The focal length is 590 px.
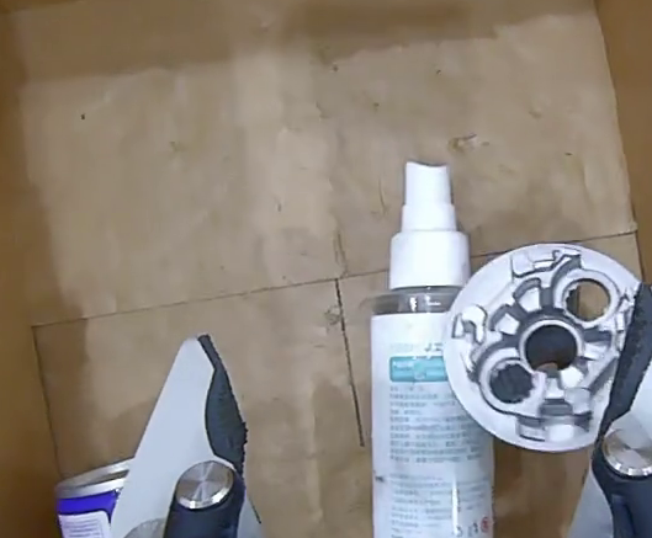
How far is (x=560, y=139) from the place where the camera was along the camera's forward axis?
0.203m

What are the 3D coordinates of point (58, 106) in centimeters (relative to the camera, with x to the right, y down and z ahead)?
(-9.3, -5.5, 23.7)

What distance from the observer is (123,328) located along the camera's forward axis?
8.96 inches

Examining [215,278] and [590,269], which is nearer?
[590,269]

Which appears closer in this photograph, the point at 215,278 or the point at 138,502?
the point at 138,502

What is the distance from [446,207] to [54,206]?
13.6cm

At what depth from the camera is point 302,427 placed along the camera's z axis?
21.3cm

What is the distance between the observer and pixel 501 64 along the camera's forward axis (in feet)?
0.685

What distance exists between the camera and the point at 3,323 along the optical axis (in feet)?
0.730

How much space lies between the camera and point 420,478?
0.550 ft

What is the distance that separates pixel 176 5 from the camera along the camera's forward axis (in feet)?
0.757

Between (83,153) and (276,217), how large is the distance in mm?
70

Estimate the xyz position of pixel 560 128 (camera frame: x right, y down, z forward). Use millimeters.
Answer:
(78, -50, 204)

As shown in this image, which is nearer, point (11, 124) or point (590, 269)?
point (590, 269)

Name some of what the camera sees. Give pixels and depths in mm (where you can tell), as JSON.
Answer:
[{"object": "metal disc", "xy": [535, 346]}, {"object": "bottle", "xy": [431, 468], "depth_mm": 167}]

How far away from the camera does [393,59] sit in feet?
0.709

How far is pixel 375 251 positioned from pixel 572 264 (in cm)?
8.0

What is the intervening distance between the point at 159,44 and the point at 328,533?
18.1cm
